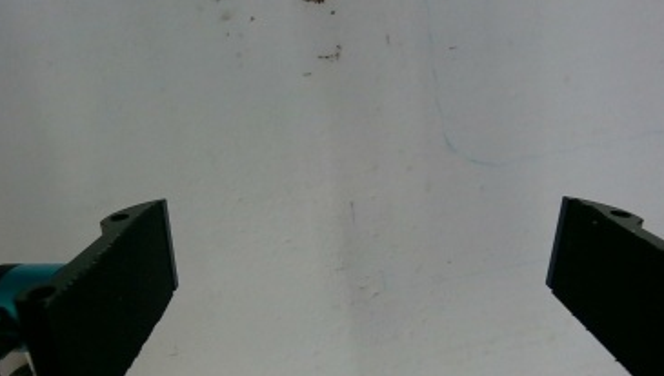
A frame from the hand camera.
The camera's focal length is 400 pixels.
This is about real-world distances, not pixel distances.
How long would a straight line from point (583, 93) to point (603, 20) be? Round it.
Answer:
about 0.04 m
Quick one: depth of point (603, 20)? Round it.
Answer:
about 0.24 m
0.12 m: is point (532, 260) farther than that from the camera?
Answer:
yes
So how far away from us is point (224, 193) in this picture? Round it.
Answer:
about 0.25 m
Please tell me the depth of point (461, 304) as seen from the camera. Round it.
Answer:
about 0.27 m
what is distance of point (415, 82) to the camera
Round it.
Answer:
about 0.24 m
Report the depth value at point (583, 93). Round it.
Answer:
about 0.25 m
Checking: how far is point (140, 64) from my camera right now? Round it.
Answer:
about 0.23 m
